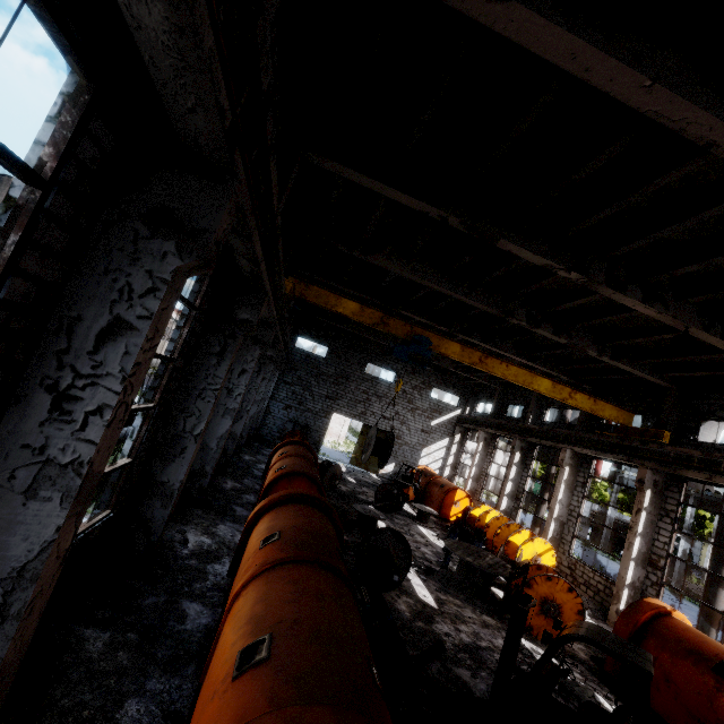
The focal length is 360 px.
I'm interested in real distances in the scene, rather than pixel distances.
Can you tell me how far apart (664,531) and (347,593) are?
1559 centimetres

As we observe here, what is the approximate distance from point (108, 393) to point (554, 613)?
43.9 feet

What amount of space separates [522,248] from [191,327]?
8.31 m

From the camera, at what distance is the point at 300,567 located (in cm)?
554

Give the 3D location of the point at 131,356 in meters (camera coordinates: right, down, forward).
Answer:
(-2.19, -0.05, 3.44)

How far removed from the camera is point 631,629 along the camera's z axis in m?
10.1

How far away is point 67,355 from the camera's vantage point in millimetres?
3338

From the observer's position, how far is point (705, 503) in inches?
1480

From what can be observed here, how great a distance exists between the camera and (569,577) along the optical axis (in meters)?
17.7

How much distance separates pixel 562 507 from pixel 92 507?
810 inches

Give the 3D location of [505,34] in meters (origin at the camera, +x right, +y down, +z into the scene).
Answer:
(1.95, -4.46, 4.93)

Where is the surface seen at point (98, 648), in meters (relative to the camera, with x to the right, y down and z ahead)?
(-3.97, 4.33, 5.46)

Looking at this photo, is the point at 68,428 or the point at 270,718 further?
the point at 68,428

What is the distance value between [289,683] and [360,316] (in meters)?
12.3

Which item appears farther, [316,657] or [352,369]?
[352,369]

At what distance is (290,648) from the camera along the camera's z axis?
3.79 metres

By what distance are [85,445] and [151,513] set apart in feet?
16.9

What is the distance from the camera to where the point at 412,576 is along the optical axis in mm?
12406

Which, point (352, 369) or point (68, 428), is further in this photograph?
point (352, 369)

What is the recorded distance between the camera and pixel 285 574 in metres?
5.34

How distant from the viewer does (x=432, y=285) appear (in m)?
13.9

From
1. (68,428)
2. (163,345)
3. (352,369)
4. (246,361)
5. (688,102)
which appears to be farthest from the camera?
(163,345)

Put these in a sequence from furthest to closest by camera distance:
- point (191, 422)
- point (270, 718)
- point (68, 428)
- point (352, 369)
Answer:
point (352, 369) → point (191, 422) → point (68, 428) → point (270, 718)
